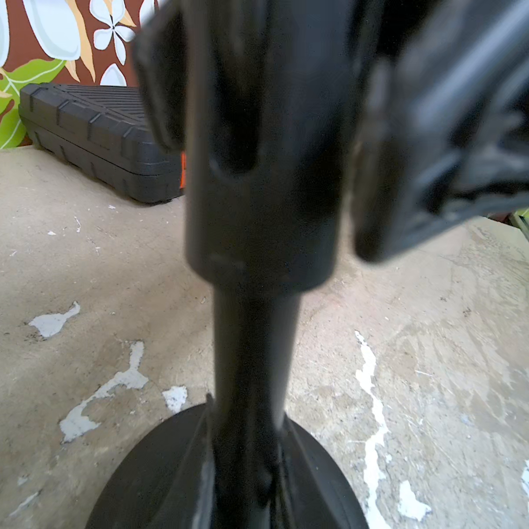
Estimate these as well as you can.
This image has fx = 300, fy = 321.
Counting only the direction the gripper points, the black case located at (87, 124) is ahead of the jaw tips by 30.0 cm.
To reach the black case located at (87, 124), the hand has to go left.
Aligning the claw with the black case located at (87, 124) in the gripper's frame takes 17.9 cm to the left and 6.6 cm up.
